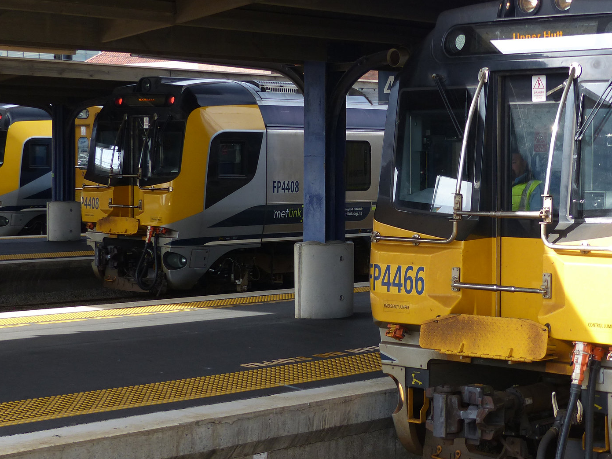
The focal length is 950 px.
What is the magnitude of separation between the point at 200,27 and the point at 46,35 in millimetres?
1617

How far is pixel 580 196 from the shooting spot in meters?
5.56

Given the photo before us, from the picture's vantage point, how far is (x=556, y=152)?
5.73 metres

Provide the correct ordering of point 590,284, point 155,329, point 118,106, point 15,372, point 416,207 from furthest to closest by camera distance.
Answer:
point 118,106, point 155,329, point 15,372, point 416,207, point 590,284

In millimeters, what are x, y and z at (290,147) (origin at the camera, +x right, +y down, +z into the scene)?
(-260, -1354, 15636)

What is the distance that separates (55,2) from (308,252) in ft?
13.0

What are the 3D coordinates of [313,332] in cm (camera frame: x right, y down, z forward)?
(8, 109, 1008)

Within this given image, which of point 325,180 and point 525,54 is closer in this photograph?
point 525,54

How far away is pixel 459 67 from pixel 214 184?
28.8ft

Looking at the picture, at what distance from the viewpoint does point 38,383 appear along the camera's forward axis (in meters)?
7.69

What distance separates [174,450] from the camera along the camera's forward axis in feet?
20.5

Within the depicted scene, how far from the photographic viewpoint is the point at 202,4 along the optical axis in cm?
881

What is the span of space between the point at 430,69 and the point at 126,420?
123 inches

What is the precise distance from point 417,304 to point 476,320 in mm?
488

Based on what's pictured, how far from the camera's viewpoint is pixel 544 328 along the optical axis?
5456 millimetres

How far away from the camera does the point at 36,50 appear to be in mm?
10917

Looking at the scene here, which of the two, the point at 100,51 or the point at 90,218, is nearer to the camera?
the point at 100,51

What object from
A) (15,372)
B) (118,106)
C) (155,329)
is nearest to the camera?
(15,372)

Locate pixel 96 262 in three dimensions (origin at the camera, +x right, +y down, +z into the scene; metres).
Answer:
(-3.49, 0.54, 16.01)

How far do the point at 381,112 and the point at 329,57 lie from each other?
677 cm

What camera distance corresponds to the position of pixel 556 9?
5.93 metres

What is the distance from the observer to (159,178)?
1455cm

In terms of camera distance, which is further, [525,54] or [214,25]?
[214,25]
